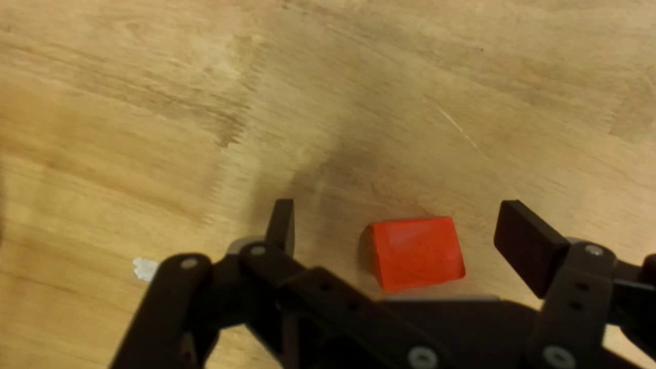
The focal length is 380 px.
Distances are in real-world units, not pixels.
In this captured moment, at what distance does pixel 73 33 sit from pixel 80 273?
12.7 cm

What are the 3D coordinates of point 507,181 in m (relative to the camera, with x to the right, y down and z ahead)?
(0.095, -0.003, 0.201)

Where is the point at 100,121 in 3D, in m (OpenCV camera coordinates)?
(-0.118, -0.033, 0.194)

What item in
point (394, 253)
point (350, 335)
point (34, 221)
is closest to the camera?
point (350, 335)

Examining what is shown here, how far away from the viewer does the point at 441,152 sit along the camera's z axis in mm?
198

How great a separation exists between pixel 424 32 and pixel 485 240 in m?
0.115

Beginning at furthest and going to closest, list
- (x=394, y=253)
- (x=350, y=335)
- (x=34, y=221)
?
(x=34, y=221)
(x=394, y=253)
(x=350, y=335)

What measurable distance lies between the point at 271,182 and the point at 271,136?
0.024 meters

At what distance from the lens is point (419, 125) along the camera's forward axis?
0.642ft

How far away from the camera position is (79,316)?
21.5 cm

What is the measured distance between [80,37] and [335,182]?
14.7 cm

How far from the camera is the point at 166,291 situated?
3.70 inches

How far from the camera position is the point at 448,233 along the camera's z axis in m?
0.184

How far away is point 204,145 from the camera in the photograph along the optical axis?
197 mm

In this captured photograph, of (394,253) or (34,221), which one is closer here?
(394,253)

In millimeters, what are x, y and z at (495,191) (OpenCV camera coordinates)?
(89, 3, 202)

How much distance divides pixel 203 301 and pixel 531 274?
11.1cm

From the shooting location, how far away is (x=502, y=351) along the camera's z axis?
0.260ft

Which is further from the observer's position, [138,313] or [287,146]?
[287,146]

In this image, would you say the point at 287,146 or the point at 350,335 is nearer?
the point at 350,335

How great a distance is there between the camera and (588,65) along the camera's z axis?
0.626ft

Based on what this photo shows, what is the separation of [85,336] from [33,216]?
75mm

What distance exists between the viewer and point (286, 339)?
9.8 cm
